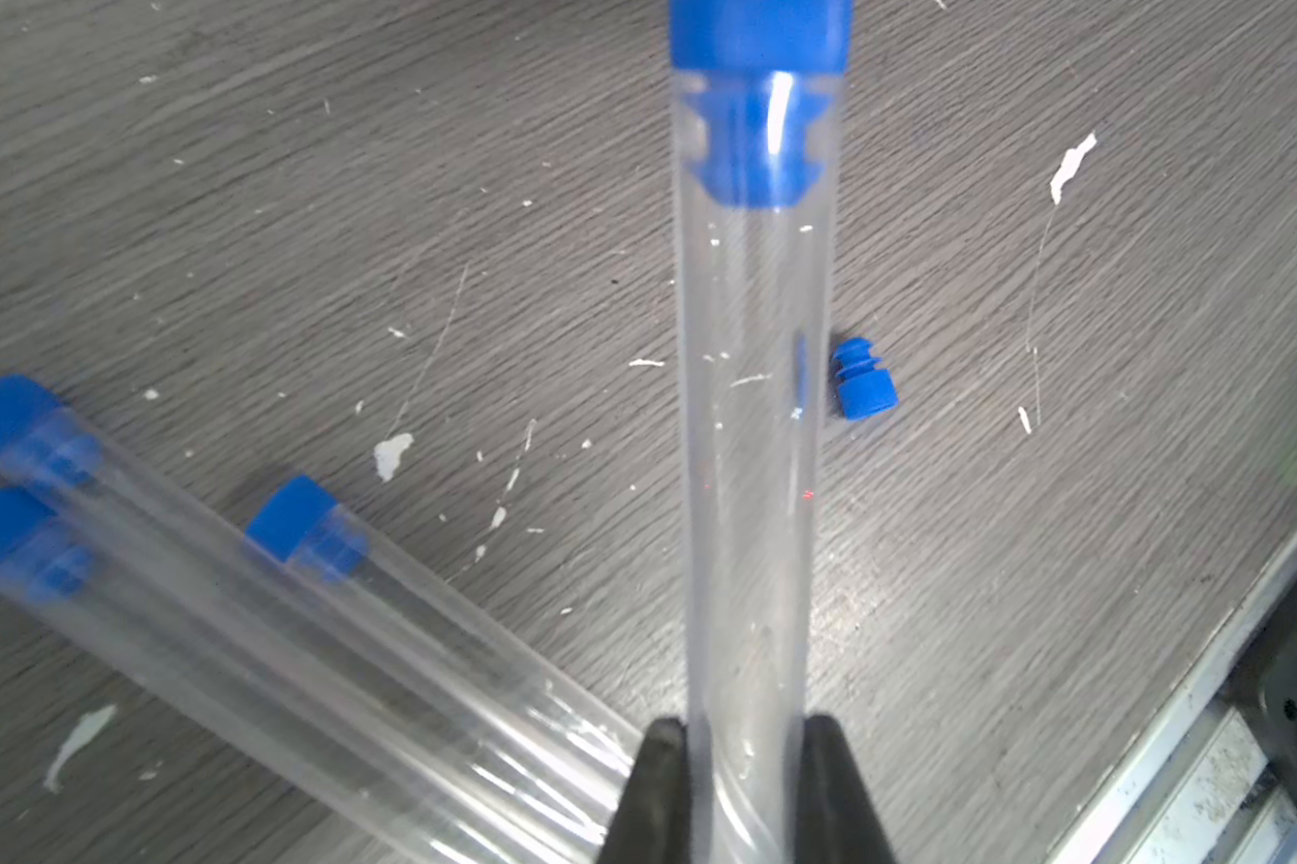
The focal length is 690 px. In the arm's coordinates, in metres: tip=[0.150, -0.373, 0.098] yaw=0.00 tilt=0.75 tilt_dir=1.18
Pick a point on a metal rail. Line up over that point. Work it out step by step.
Metal rail: pixel (1223, 825)
Spot straight below the gripper: (609, 662)
Gap right in the image ≈ 0.203 m
Gap up in the image ≈ -0.059 m
Image right, in the arm's axes = (cos(yaw), sin(yaw)) = (cos(0.00), sin(0.00)) = (1.000, 0.000)
Image up, in the arm's axes = (-sin(yaw), cos(yaw)) = (0.000, 1.000)
Move = gap right · image right + gap up · image up = 0.203 · (1.000, 0.000) + (-0.059) · (0.000, 1.000) = (0.203, -0.059) m
New position = tip + move = (0.150, -0.373) + (0.203, -0.059) = (0.353, -0.432) m
Distance to move = √(0.203² + (-0.059)²) = 0.211 m
Lined up before moving (within 0.02 m)? 0.211 ≥ 0.02, so no
